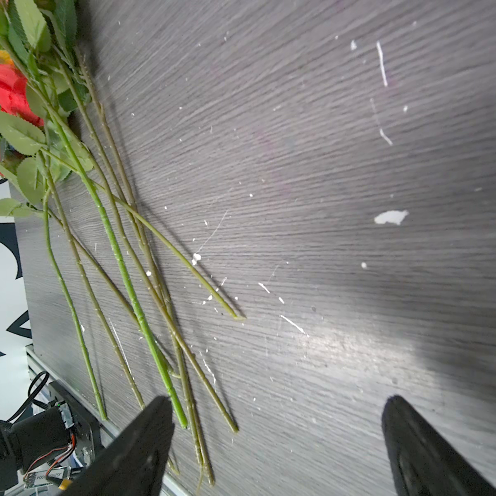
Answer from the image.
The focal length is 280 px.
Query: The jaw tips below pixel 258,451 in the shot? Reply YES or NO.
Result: NO
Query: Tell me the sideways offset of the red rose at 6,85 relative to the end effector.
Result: left by 27.9 centimetres
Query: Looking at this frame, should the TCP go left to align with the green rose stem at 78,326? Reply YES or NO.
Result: YES
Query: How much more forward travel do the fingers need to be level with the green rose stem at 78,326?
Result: 21.3 centimetres
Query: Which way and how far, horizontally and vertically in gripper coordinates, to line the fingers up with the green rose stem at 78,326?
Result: left by 24.9 centimetres; down by 14.6 centimetres
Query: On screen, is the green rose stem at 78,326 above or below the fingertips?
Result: above
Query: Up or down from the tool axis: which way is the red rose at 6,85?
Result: up
